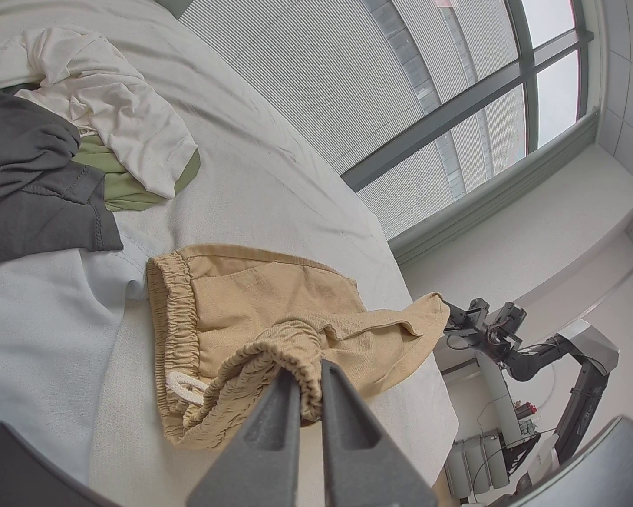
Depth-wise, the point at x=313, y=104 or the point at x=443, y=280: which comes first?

the point at x=313, y=104

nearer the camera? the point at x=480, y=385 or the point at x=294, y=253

the point at x=294, y=253

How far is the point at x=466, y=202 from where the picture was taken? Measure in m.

1.56 meters

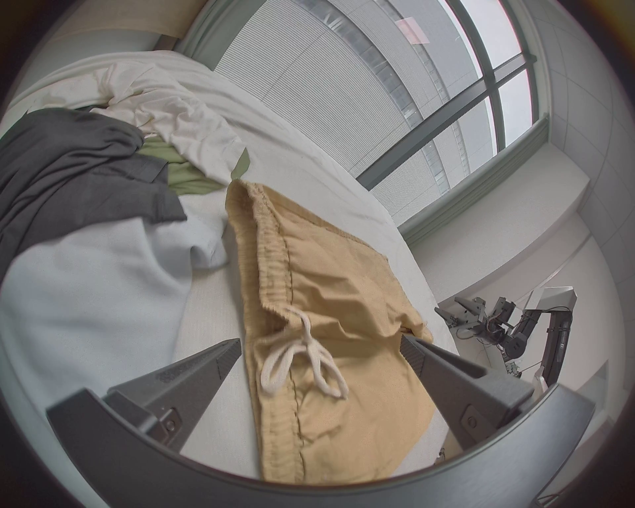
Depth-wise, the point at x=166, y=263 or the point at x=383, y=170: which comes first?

the point at x=166, y=263

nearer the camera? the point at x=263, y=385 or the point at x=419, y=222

the point at x=263, y=385

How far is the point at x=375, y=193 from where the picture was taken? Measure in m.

1.46 meters

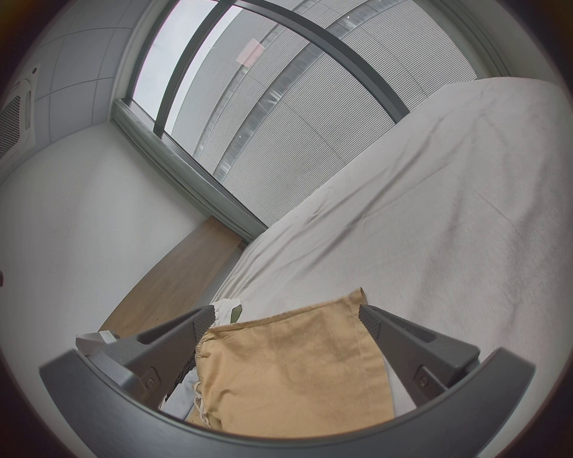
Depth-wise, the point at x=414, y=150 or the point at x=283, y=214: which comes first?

the point at x=414, y=150

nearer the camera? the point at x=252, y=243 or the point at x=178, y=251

the point at x=178, y=251

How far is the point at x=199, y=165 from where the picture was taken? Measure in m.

1.30 meters

